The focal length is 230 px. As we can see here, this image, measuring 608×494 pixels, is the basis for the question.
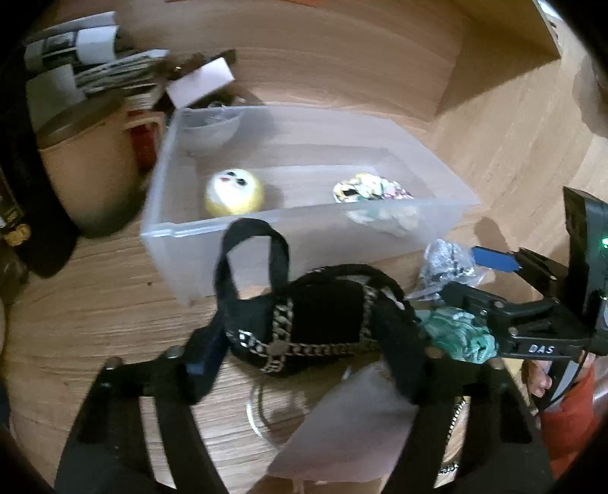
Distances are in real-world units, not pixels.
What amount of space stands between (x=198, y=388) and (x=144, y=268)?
0.419ft

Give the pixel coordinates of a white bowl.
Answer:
(213, 129)

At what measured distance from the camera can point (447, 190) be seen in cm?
20.0

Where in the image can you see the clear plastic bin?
[182, 266]

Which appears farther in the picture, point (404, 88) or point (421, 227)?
point (404, 88)

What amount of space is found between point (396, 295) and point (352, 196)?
0.107 meters

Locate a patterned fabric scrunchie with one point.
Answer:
(372, 190)

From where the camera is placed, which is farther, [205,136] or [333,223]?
[205,136]

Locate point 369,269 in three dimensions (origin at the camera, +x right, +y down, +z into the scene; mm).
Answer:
(45, 17, 156)

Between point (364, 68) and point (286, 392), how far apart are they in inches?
16.79

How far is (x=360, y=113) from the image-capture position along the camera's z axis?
360mm

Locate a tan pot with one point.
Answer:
[87, 167]

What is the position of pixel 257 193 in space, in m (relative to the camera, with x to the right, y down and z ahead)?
(-0.035, -0.039, 0.172)

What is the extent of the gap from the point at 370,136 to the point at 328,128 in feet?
0.200

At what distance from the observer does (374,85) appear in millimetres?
320

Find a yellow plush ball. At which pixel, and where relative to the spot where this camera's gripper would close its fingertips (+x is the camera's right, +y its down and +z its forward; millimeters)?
(234, 192), offset (-50, -74, 32)

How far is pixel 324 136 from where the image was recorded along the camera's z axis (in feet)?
0.810

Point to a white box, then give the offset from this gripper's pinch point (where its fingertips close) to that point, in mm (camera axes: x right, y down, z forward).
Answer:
(201, 82), offset (-108, -208, 55)

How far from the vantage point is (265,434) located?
3.95 inches

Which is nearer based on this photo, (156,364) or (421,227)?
(156,364)

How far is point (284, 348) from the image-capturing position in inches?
3.75

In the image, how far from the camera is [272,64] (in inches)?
9.90

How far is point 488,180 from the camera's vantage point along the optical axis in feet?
1.060
